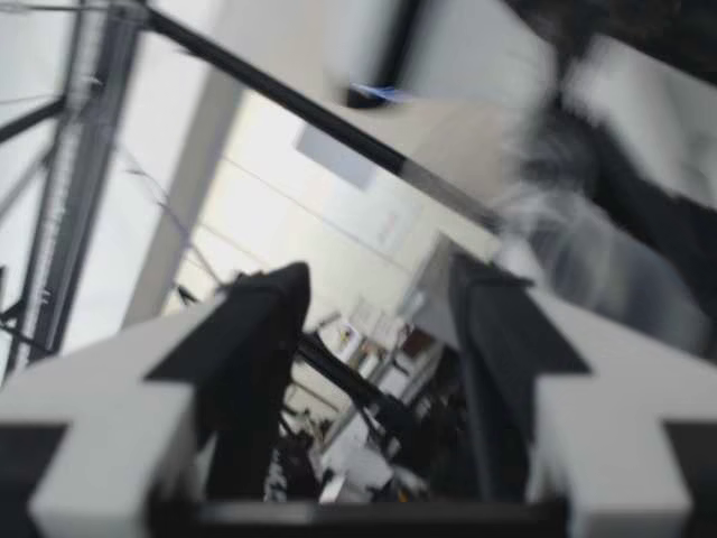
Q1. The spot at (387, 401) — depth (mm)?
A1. 813

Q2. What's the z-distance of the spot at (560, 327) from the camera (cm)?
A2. 8.2

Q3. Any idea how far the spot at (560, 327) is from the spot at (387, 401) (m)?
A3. 0.744

